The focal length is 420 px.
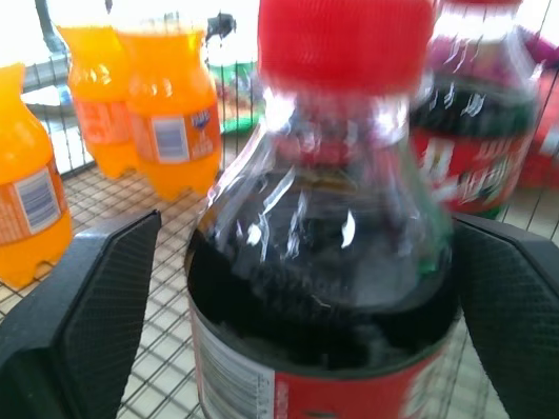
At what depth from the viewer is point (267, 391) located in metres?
0.08

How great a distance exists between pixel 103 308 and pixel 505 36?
0.18 meters

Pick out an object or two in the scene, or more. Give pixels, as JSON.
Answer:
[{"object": "cola bottle", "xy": [321, 266]}]

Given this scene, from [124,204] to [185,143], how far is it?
0.230ft

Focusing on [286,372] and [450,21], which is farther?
[450,21]

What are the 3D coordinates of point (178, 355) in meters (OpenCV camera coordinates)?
(-0.048, 0.069, 0.196)

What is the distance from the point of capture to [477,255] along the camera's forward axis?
0.278 ft

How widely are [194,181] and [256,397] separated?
0.23 metres

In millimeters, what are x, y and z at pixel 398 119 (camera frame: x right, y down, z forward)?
(22, -16, 77)

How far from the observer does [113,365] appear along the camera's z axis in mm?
71

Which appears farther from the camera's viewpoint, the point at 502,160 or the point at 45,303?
the point at 502,160

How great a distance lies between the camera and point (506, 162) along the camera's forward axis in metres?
0.18

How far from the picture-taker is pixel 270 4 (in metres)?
0.06

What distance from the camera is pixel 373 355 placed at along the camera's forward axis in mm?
73

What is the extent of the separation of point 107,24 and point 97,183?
122mm

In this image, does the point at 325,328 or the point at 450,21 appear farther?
the point at 450,21

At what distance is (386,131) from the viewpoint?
0.248 ft

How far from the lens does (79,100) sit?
30.0 centimetres
